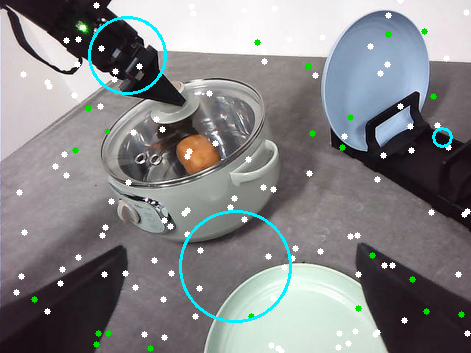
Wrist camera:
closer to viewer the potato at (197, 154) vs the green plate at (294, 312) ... green plate
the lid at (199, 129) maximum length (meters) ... 0.234
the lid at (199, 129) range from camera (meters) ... 0.556
